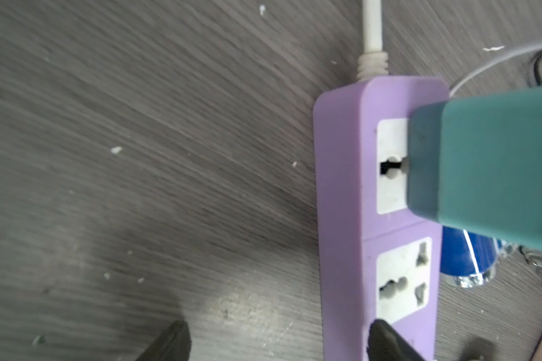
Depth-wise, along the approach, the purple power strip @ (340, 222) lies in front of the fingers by 0.9 inches.
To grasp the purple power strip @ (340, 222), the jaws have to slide right.
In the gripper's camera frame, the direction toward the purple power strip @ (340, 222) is up.
